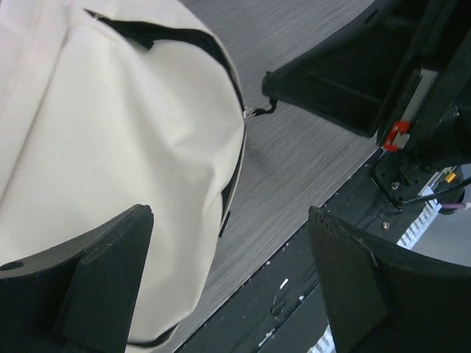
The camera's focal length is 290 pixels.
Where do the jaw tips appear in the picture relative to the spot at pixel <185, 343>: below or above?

The jaw tips appear above the spot at pixel <185, 343> in the picture.

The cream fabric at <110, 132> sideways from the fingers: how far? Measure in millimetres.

From here, 88 mm to the left.

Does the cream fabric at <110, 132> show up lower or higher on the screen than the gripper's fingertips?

In the image, the cream fabric at <110, 132> appears higher than the gripper's fingertips.

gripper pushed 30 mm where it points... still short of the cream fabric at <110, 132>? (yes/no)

Yes.

